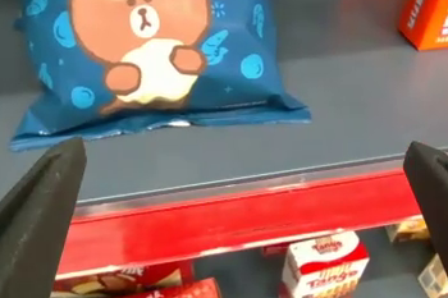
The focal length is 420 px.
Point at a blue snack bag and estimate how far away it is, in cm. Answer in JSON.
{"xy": [147, 23], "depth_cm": 25.1}
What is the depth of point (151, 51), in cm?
25.8
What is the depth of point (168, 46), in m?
0.259
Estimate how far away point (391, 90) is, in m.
0.349
